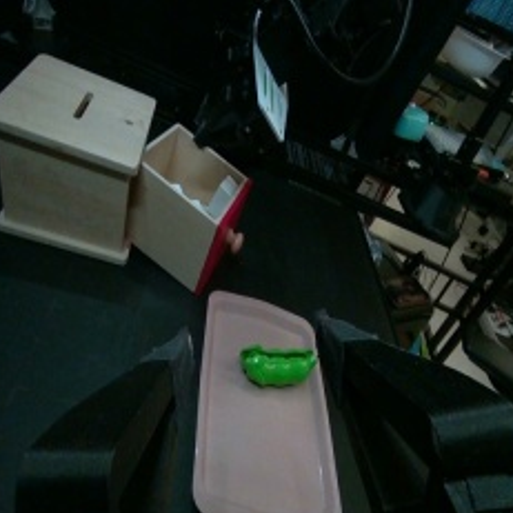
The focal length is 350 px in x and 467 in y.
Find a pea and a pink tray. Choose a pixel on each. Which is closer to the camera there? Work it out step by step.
Pea: at (278, 365), depth ≈ 39.1 cm
Pink tray: at (265, 476), depth ≈ 34.7 cm
Compare the depths: 34.7 < 39.1
Closer to the camera: pink tray
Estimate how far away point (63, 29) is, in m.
0.737
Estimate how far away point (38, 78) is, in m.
0.411
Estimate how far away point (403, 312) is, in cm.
90.9
